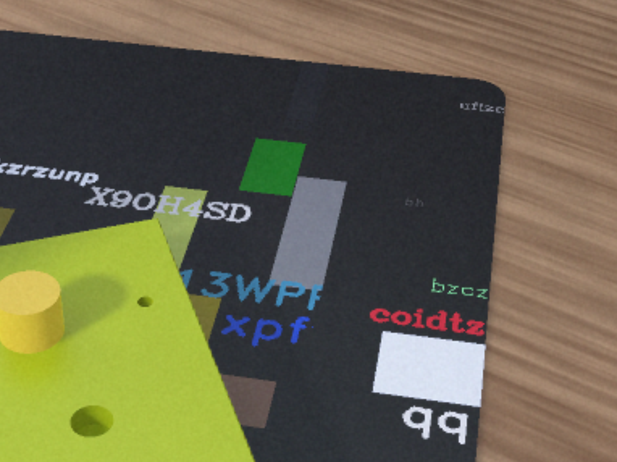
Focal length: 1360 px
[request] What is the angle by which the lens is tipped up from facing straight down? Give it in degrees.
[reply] 51°
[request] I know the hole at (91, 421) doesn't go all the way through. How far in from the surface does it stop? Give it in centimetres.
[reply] 0.7 centimeters
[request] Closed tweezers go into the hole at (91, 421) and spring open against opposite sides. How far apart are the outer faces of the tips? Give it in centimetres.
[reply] 1.1 centimeters
